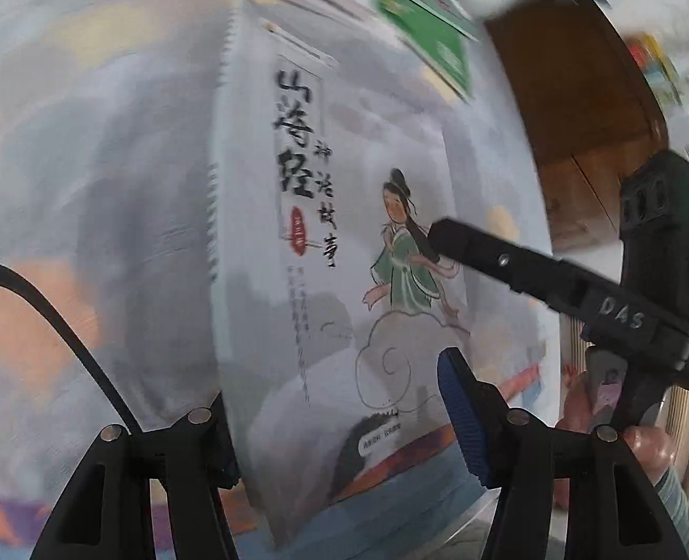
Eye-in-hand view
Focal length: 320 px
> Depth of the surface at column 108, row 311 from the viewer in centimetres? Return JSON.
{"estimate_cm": 8.8}
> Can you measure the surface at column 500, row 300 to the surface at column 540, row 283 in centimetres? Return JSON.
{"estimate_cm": 15.3}
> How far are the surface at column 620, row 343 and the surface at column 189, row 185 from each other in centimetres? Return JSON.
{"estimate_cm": 16.8}
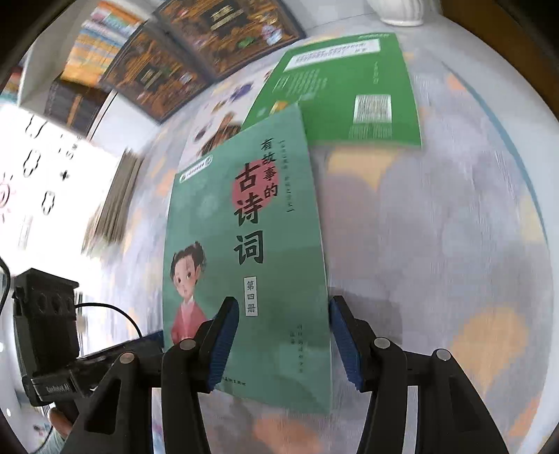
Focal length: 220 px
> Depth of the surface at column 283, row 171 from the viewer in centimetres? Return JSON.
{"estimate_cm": 15.5}
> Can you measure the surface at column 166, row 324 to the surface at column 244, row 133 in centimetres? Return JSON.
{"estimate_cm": 20.7}
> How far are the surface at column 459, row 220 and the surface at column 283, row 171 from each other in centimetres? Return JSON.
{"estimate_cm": 12.6}
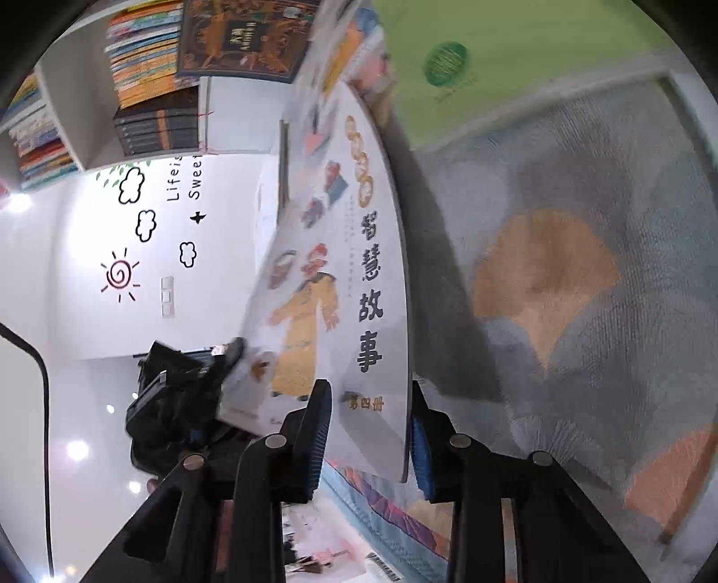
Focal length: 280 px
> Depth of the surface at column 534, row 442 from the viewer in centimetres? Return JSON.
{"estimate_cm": 6.7}
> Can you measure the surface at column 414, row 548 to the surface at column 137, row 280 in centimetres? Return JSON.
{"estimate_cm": 190.9}
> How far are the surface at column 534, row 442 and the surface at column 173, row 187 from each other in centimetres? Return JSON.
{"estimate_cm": 211.4}
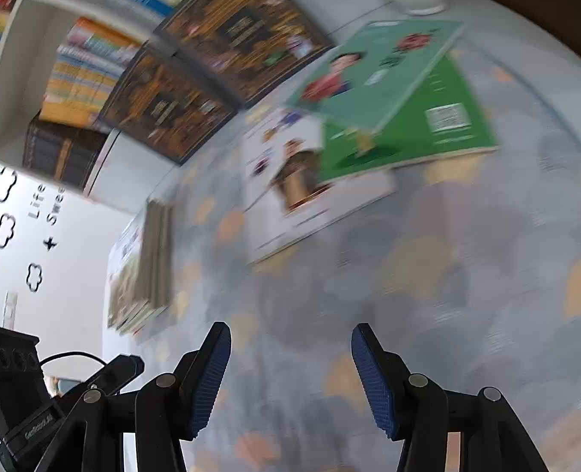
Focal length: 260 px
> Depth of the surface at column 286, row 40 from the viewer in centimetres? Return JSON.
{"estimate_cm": 33.8}
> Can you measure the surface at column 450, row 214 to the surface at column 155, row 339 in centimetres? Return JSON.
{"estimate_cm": 45.6}
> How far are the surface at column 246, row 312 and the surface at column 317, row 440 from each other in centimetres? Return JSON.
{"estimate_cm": 15.0}
